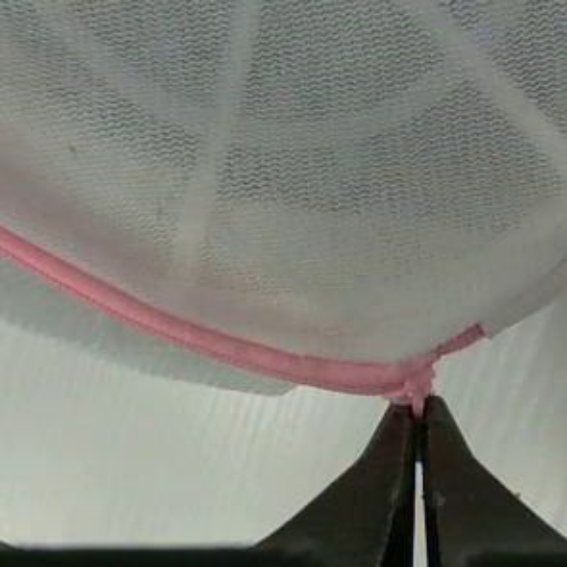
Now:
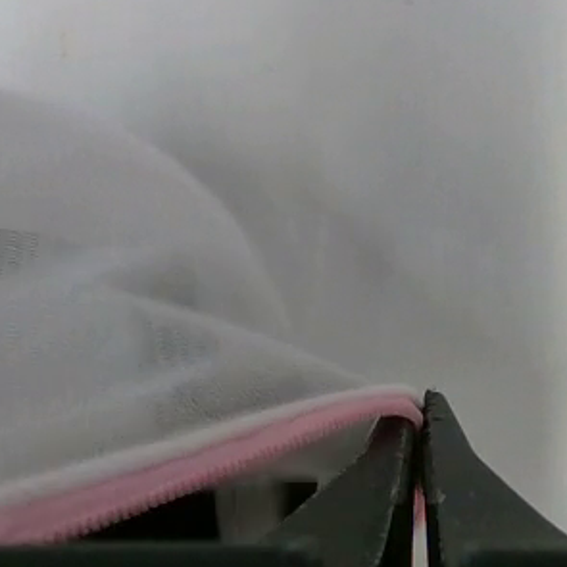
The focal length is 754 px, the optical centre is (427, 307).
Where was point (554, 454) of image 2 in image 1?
out of view
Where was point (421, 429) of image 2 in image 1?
on the gripper
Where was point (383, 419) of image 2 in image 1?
on the gripper
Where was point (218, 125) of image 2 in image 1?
out of view
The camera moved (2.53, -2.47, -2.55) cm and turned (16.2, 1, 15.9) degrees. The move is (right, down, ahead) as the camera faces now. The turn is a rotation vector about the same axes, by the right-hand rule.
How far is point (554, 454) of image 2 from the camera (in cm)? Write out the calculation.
In image 1: out of view, so can't triangulate
Depth by eye ≈ 21.9 cm
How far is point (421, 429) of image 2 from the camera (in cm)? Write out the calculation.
In image 1: it moves with the camera, so can't triangulate
Depth by eye ≈ 12.6 cm
